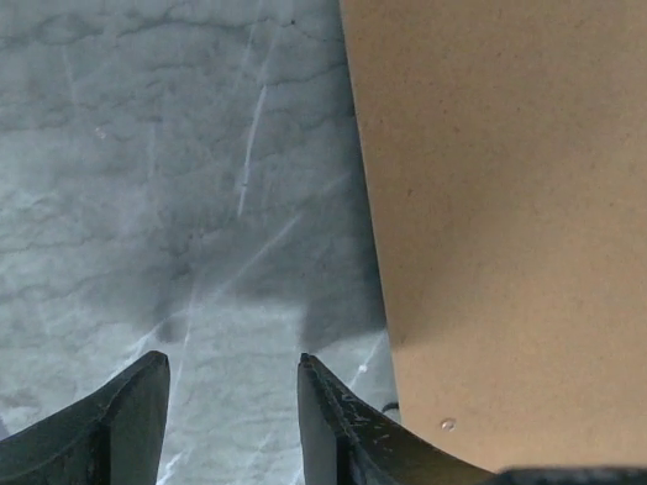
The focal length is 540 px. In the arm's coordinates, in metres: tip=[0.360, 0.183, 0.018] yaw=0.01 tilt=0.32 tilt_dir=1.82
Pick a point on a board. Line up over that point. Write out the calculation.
Board: pixel (571, 210)
Spot straight below the gripper: (235, 341)
Offset right in the picture ~ 0.081 m
Offset up in the picture ~ 0.046 m
Picture right, in the arm's axes = (cos(yaw), sin(yaw)) = (cos(0.01), sin(0.01)) = (1.000, 0.010)
Picture up, in the arm's axes = (-sin(yaw), cos(yaw)) = (-0.010, 1.000)
Move = offset right * picture right + offset up * picture up = 0.081 * (1.000, 0.010) + 0.046 * (-0.010, 1.000) = (0.081, 0.047) m
Goal = tip + move = (0.360, 0.183) + (0.081, 0.047) = (0.441, 0.230) m
Distance to move = sqrt(0.081**2 + 0.047**2) = 0.094 m
Lined up to begin with (within 0.02 m)? 0.094 >= 0.02, so no
